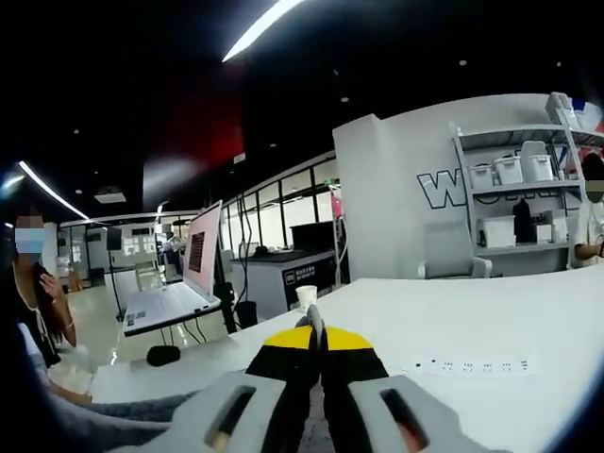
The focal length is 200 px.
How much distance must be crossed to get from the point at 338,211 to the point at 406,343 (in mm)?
2374

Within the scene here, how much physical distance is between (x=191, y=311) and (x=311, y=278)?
6.951 feet

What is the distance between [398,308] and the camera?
1.874 ft

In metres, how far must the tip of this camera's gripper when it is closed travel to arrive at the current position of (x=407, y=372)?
0.288

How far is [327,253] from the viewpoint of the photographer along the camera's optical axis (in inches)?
107.32

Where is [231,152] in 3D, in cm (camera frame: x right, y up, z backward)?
(-16.4, 16.8, -34.8)

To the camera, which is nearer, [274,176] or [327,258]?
[327,258]

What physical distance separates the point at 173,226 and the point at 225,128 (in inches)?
238.59

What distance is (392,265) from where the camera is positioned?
2334 mm

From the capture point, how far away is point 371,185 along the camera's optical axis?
242.5 centimetres

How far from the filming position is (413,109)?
6.914 ft

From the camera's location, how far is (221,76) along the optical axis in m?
0.362

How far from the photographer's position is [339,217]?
8.756ft

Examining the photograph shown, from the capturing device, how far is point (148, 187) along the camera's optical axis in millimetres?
532

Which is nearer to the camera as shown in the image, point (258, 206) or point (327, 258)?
point (327, 258)

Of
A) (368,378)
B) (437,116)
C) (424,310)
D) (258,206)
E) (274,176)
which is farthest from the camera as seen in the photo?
(258,206)

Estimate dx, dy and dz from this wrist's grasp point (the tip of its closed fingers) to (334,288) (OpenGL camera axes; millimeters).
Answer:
(273, -661, -2539)

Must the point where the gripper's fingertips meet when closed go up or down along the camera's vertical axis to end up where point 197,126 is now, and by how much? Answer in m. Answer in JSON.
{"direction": "up", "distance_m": 0.338}

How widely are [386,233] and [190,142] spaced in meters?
2.319

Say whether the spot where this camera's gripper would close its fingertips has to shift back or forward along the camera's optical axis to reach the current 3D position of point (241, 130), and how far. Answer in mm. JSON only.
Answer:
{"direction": "forward", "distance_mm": 213}

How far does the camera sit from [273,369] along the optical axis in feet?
0.199

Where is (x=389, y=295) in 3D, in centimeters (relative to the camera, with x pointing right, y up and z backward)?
(28.9, -22.9, -70.2)

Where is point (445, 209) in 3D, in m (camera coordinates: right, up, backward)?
(1.619, 0.322, -2.042)

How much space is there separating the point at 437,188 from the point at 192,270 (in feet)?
8.386

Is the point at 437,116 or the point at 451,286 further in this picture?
the point at 437,116

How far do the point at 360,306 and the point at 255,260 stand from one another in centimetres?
196.0

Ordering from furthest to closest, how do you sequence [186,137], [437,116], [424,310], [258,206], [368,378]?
[258,206], [437,116], [424,310], [186,137], [368,378]
